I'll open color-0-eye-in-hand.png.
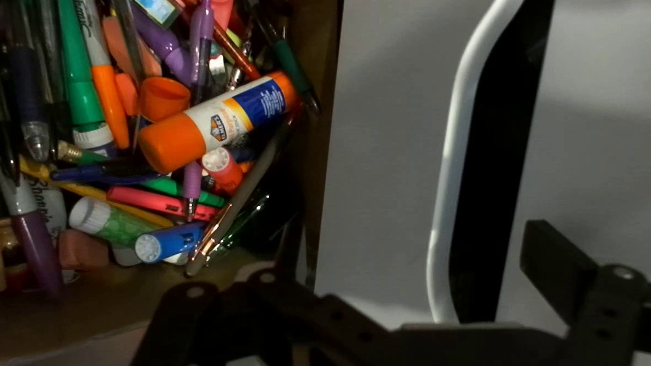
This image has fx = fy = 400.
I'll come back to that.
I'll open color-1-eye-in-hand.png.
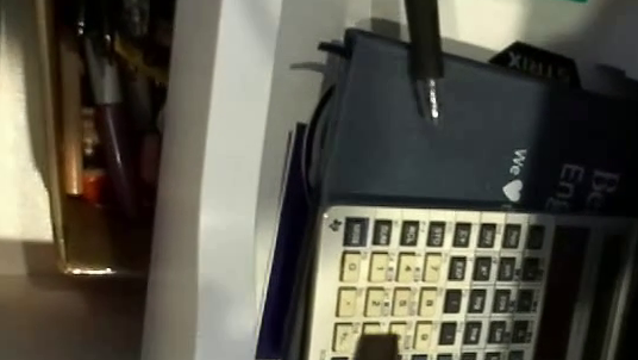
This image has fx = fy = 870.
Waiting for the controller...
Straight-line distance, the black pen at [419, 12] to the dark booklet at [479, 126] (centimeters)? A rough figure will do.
Around 5 centimetres
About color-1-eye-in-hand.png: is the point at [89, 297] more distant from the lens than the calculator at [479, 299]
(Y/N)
Y
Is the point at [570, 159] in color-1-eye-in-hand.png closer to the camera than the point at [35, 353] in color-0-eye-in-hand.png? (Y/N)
N
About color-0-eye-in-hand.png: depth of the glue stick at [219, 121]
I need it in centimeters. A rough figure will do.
Around 23 centimetres
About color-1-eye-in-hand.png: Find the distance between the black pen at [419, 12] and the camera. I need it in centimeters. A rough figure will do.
Around 30 centimetres
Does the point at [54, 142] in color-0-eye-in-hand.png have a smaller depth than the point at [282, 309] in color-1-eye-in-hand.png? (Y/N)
Y
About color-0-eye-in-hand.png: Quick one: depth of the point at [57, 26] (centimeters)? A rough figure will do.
Around 22 centimetres
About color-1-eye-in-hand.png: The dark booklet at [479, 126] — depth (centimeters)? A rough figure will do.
Around 32 centimetres
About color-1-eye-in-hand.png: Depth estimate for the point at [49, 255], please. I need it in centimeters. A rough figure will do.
Around 46 centimetres
